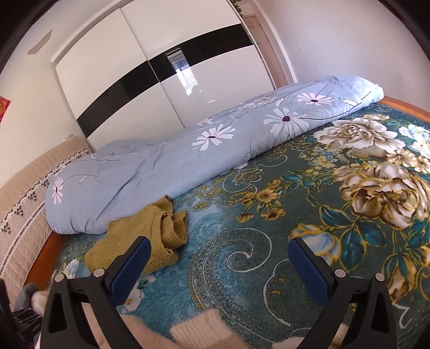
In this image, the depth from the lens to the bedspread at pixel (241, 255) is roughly 244 millimeters.
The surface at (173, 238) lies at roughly 286 millimeters from the camera.
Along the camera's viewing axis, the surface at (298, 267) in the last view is 86 millimeters out.
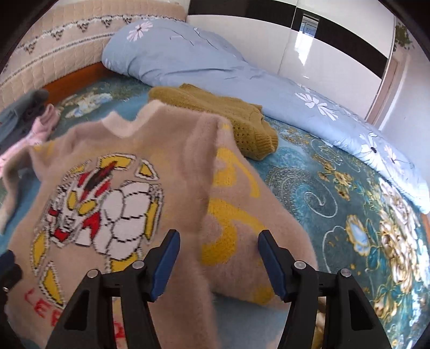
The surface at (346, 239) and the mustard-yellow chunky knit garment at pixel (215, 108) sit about 330 millimeters from each other.
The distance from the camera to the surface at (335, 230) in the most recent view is 210 millimeters.
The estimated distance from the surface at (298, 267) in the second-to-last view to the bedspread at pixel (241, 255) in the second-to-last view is 168 millimeters.
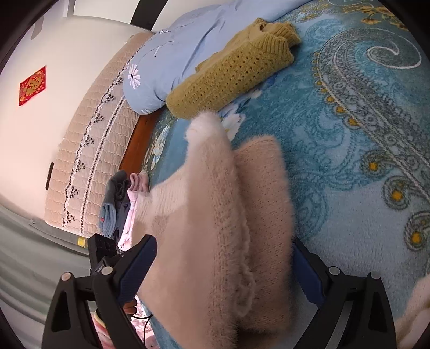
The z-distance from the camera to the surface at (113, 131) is 831 millimeters.
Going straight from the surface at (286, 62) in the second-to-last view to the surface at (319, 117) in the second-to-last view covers 1219 millimeters.
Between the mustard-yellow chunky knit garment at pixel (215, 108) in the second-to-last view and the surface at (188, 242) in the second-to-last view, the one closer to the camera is the surface at (188, 242) in the second-to-last view.
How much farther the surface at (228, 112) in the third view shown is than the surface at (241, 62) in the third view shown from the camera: 93 millimeters.
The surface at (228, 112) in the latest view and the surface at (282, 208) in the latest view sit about 207 millimeters from each other.
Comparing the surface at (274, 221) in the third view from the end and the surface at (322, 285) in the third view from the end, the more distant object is the surface at (274, 221) in the third view from the end.
